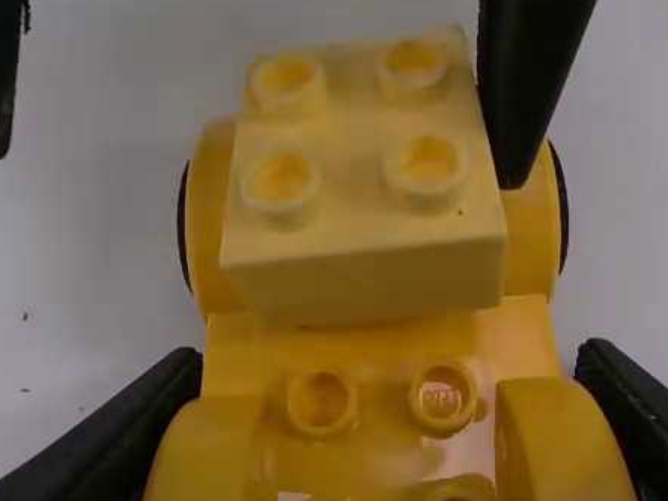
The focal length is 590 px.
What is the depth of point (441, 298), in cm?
7.4
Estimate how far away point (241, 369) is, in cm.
8.2
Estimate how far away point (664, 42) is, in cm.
14.3
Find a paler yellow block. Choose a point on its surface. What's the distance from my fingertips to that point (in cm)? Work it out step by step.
Where the fingertips would meet: at (390, 378), depth: about 9.5 cm
Paler yellow block: at (363, 169), depth: about 7.0 cm
Forward = object depth - fingertip depth = 7.0 - 9.5 = -2.5 cm
Right of the fingertips: about -0.3 cm
Down from the fingertips: about -3.4 cm
Total distance = sqrt(forward^2 + right^2 + down^2) = sqrt((-2.5)^2 + (-0.3)^2 + (-3.4)^2) = 4.2 cm
